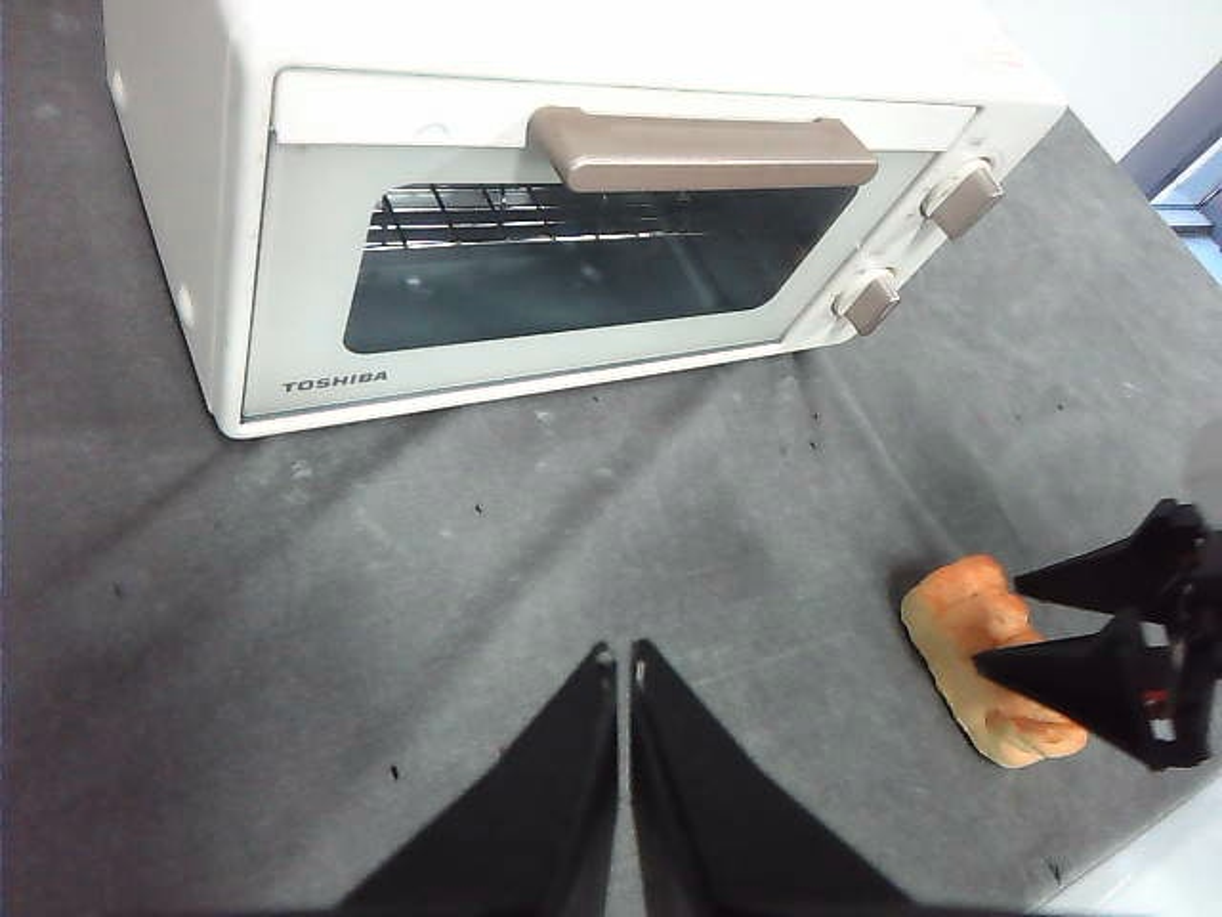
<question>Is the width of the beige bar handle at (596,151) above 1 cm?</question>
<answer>Yes</answer>
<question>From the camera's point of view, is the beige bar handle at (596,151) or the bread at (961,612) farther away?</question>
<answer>The bread</answer>
